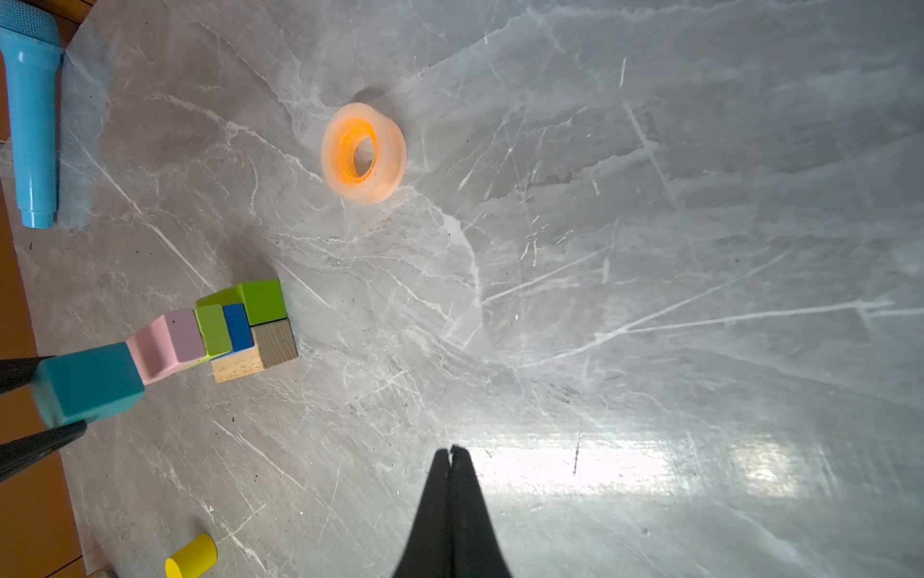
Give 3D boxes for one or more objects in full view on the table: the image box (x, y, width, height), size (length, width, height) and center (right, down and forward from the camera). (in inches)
1. orange tape roll: [321, 103, 86, 100]; [2.0, 1.9, 0.7]; [-2.2, -2.9, 7.6] in

